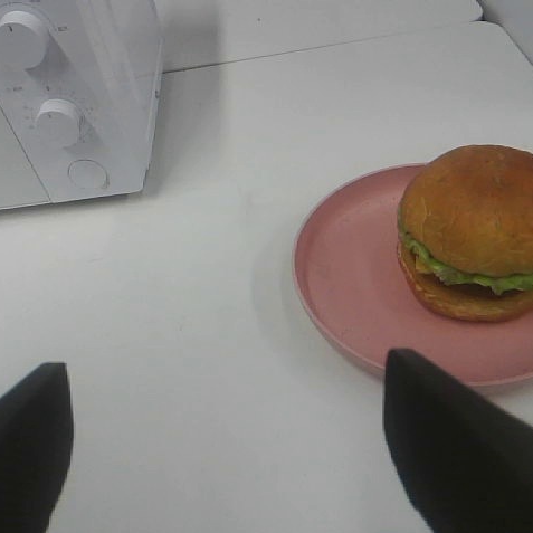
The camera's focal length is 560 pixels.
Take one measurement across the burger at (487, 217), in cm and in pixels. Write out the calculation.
Real size ≈ 11.7 cm
Opposite edges: (487, 145), (487, 320)
Size in the image = 320 - 145 = 175 px
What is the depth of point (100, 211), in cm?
55.3
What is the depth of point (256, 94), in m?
0.644
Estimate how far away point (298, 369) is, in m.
0.399
